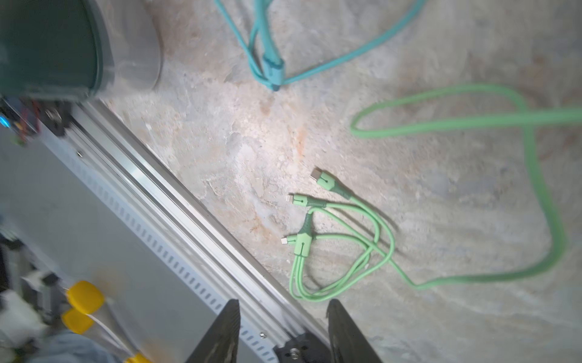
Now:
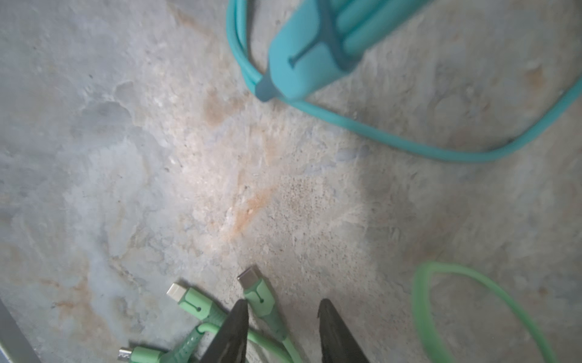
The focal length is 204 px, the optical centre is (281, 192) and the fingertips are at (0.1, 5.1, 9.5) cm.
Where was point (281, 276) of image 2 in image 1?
[332, 165]
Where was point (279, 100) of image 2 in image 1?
[283, 85]
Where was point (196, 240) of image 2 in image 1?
[286, 170]
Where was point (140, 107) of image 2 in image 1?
[241, 128]
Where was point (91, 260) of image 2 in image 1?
[254, 203]
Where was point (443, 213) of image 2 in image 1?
[406, 69]
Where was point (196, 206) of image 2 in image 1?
[278, 154]
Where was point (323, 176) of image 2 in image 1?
[324, 101]
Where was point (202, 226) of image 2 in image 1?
[285, 162]
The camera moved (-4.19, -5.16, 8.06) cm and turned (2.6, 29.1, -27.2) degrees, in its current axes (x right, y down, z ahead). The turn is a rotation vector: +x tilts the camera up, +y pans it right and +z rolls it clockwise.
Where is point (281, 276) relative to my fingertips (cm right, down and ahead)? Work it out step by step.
Same point in image 1: (332, 165)
Lens distortion: small, but non-square pixels can throw off triangulation
Depth by eye: about 10.1 cm
Right of the camera: about 0.0 cm
Down from the camera: about 3.9 cm
Offset = (right, down, depth) - fingertips = (0.0, 3.9, 10.1) - (0.1, 5.1, 9.5) = (-0.1, -1.2, 0.6) cm
If I closed now, would that point be between the fingertips? maybe
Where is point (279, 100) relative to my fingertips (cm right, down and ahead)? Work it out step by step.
Same point in image 1: (283, 85)
Lens distortion: small, but non-square pixels can throw off triangulation
Depth by eye: about 8.3 cm
Right of the camera: about -0.1 cm
Down from the camera: about -3.5 cm
Offset = (right, down, depth) - fingertips = (-0.1, -3.5, 8.3) - (0.1, 5.1, 9.5) = (-0.2, -8.6, -1.2) cm
If I closed now, would that point be between the fingertips? no
